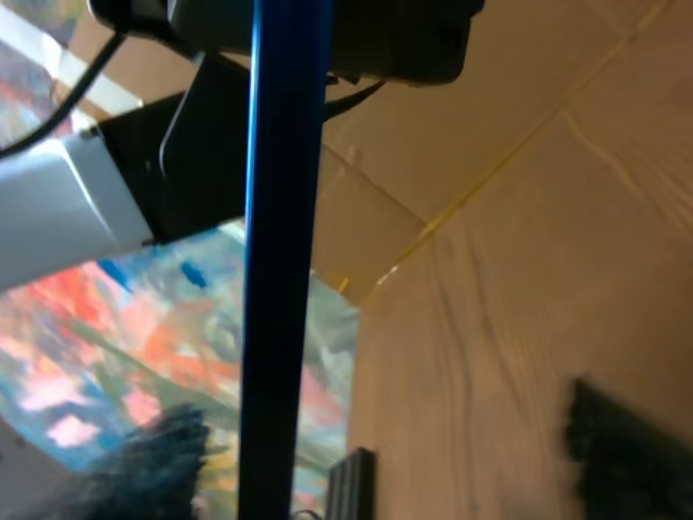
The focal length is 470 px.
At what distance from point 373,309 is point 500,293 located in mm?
323

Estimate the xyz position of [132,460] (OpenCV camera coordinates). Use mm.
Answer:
(-34, 31, 75)

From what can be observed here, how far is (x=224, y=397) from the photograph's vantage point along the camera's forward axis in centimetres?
111.6

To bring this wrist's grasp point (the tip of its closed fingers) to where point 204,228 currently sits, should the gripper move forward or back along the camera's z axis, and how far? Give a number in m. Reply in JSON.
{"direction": "forward", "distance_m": 0.111}

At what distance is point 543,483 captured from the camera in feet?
1.09

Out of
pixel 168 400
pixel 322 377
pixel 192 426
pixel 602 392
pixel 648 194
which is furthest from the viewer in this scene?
pixel 168 400

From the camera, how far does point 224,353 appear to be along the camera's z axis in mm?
1040

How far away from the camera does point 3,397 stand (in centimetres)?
120.3

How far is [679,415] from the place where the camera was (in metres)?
0.28

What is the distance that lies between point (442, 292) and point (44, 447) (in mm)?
1238

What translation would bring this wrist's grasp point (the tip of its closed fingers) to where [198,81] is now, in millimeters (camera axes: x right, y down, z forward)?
(-61, -103, 86)

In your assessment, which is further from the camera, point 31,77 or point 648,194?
point 31,77

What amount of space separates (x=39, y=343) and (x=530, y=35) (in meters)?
1.16

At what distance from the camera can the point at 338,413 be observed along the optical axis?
1.09 meters

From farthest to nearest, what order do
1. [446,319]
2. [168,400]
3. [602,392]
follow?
[168,400] → [446,319] → [602,392]

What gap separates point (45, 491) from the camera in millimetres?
293

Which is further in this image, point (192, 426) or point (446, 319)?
point (446, 319)

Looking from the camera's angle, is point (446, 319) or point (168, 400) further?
point (168, 400)

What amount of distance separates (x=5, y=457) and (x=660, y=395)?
0.41 metres

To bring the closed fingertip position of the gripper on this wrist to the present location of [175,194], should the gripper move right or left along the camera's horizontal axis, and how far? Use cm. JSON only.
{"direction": "left", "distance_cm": 7.6}

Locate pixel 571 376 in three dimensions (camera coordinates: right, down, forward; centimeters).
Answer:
(18.2, 9.4, 36.9)

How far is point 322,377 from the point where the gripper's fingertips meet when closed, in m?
0.98

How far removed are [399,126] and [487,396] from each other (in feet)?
1.41

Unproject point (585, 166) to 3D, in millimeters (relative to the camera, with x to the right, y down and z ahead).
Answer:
(271, -106, 517)

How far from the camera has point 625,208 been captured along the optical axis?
42.4cm

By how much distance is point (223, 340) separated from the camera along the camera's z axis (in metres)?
1.02

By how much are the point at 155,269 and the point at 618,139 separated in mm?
823
